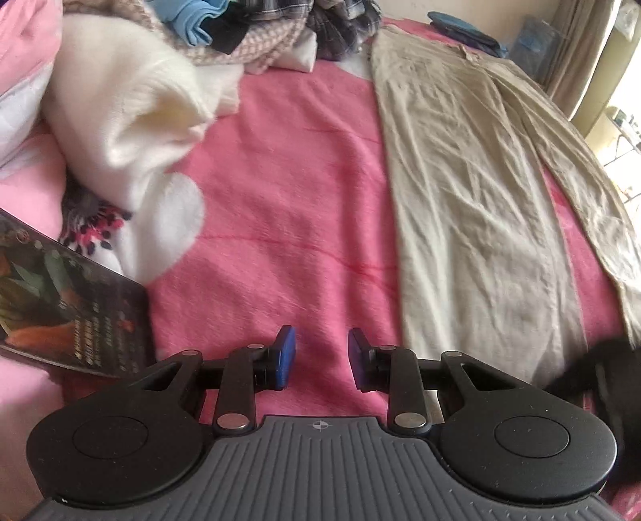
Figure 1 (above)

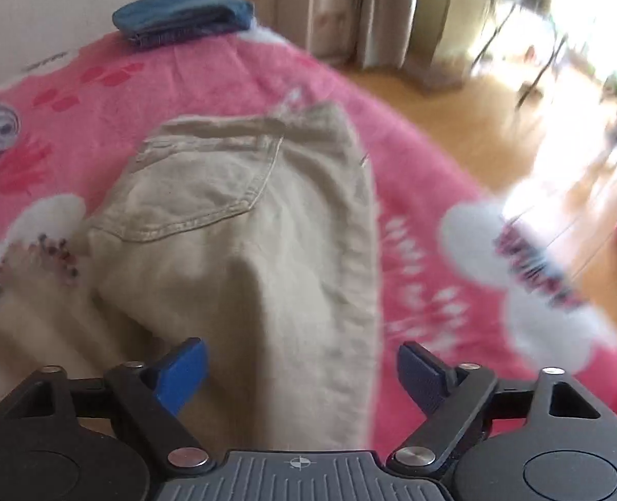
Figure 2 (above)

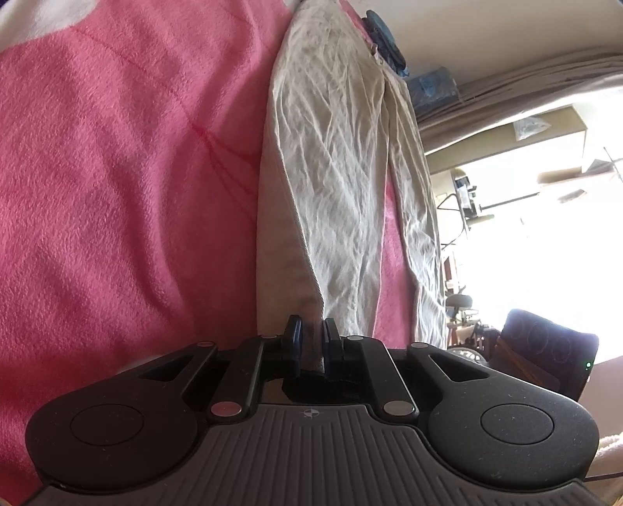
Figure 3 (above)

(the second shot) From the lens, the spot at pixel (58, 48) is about 105.0 cm away.
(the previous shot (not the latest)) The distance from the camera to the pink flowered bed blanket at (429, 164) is 38.1 cm.
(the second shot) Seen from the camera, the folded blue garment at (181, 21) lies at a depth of 52.7 cm.
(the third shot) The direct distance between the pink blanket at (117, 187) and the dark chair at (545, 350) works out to 26.0 cm.
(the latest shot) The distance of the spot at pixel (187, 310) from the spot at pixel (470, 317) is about 213.6 cm.
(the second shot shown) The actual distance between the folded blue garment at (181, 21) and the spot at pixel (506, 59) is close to 195.7 cm.
